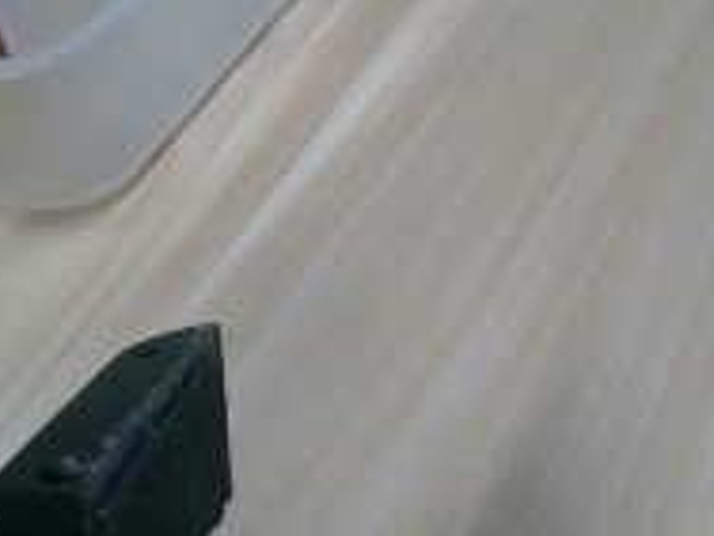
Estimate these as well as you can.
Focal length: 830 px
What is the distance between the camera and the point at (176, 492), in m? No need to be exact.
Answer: around 0.08 meters
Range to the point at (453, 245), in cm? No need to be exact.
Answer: around 19 centimeters
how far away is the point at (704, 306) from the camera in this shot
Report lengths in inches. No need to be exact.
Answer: around 7 inches
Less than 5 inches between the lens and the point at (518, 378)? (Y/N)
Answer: N
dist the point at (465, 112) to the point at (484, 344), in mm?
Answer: around 69 millimeters
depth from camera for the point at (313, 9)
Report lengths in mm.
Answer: around 238 millimeters
